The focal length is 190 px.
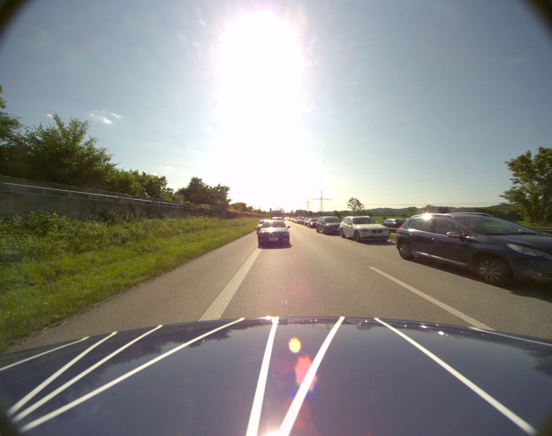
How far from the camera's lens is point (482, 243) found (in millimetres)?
4296

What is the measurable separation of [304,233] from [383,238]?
10.1 metres

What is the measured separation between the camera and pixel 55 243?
6.48m

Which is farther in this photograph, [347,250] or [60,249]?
[347,250]

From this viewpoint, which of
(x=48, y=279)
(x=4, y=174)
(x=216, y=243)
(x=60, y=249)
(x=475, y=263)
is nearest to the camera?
(x=475, y=263)

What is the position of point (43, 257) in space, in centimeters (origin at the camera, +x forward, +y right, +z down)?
(586, -706, 112)

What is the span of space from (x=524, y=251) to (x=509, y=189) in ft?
82.4

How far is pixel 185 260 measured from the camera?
7.93 metres

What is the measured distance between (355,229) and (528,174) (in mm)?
21425

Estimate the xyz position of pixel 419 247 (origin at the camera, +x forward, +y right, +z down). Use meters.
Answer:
(5.82, 4.29, 0.83)

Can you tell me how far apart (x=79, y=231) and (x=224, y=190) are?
25.5 metres

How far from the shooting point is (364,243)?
457 inches

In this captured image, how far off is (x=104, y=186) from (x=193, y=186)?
1410cm

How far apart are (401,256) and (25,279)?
35.5 ft

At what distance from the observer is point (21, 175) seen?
7260mm

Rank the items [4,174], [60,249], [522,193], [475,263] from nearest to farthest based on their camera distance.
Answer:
[475,263]
[60,249]
[4,174]
[522,193]

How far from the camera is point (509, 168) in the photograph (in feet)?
68.2

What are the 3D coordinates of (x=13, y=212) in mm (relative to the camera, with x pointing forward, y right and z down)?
(6292, -8552, -252)

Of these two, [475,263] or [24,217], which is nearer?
[475,263]

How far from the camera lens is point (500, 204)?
818 inches

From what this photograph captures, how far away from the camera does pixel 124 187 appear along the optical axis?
469 inches

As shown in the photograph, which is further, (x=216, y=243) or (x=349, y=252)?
(x=216, y=243)

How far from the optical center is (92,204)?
9.04 metres
